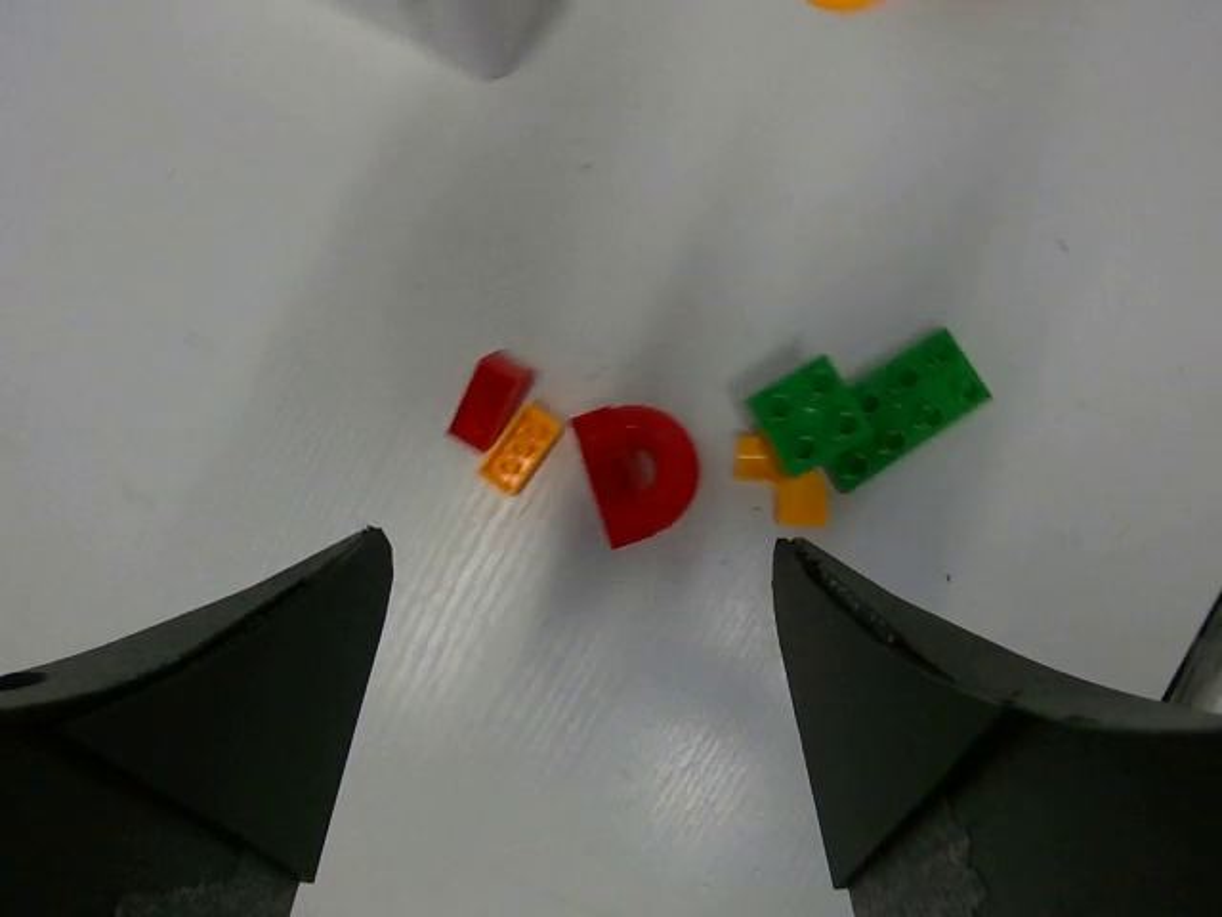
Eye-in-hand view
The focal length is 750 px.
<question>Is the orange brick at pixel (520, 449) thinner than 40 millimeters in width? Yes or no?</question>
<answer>Yes</answer>
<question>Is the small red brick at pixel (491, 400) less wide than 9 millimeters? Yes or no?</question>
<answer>No</answer>
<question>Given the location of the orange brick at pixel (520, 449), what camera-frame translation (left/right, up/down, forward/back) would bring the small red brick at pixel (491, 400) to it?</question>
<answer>10 millimeters right, then 18 millimeters down, then 4 millimeters forward</answer>
